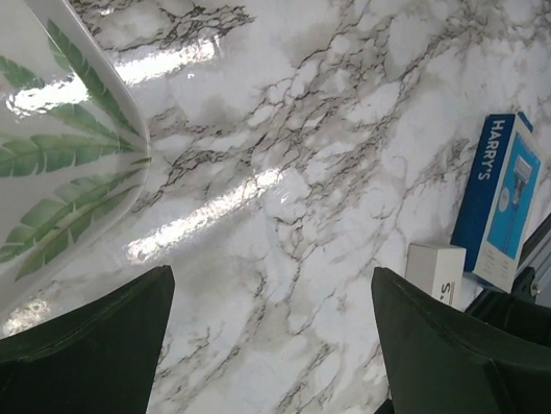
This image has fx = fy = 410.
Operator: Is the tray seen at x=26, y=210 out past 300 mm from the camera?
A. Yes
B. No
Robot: B
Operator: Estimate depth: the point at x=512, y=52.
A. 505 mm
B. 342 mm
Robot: A
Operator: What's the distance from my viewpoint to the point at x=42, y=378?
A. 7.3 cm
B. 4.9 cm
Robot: A
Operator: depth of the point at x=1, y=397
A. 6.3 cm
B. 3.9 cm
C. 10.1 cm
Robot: A
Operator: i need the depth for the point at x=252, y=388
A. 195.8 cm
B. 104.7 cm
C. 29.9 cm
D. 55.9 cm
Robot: C
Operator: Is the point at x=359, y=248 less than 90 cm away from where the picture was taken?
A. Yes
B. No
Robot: A
